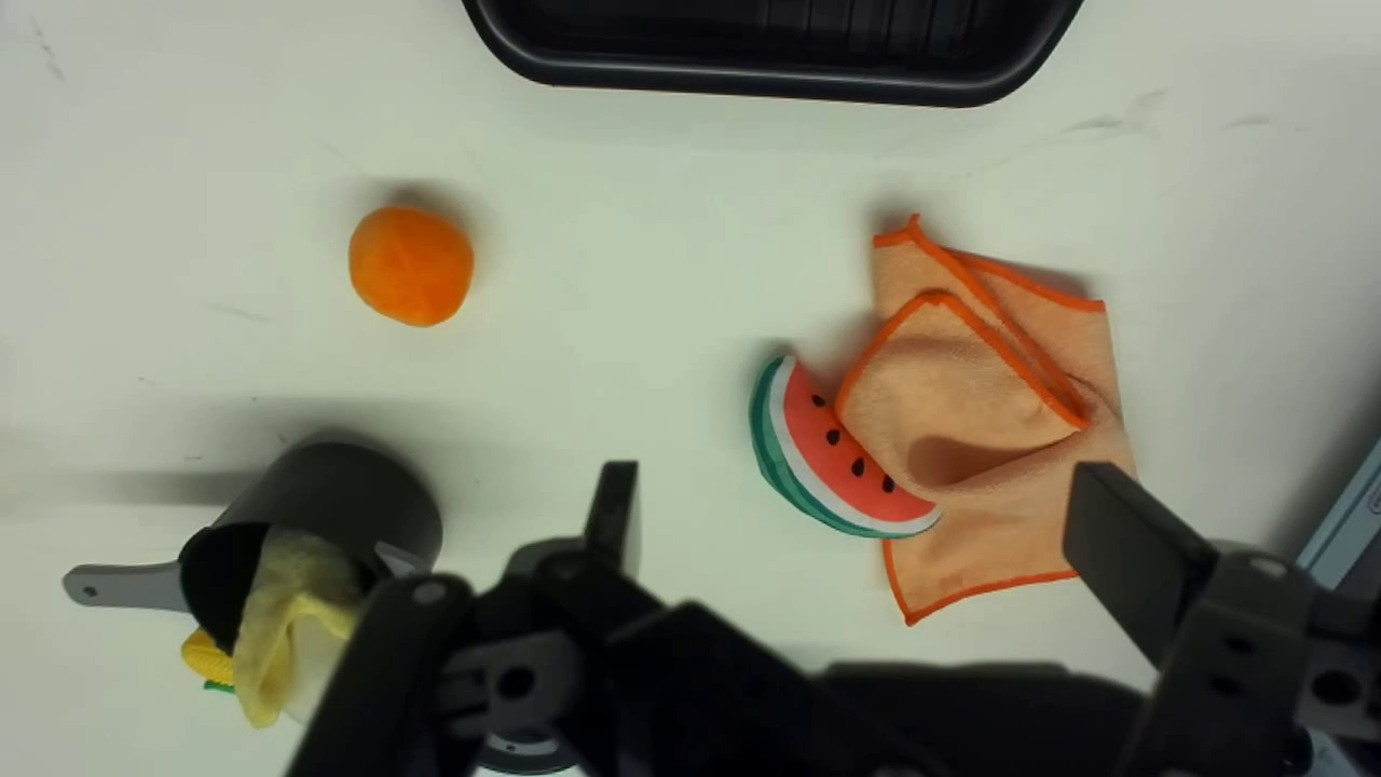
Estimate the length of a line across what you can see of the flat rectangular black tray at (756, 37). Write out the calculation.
Actual span ≈ 22.6 cm
Opposite edges: (493, 53), (1050, 53)
Span in pixels = 1050 − 493 = 557 px
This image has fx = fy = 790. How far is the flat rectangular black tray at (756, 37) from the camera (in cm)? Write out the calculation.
Distance = focal length × actual span ÷ span in pixels = 790 × 22.6 ÷ 557 = 32.1 cm
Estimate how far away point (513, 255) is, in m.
0.397
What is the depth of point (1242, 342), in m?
0.424
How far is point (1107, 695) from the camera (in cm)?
9.3
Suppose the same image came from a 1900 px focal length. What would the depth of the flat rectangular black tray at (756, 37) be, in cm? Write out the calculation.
Distance = focal length × actual span ÷ span in pixels = 1900 × 22.6 ÷ 557 = 77.1 cm
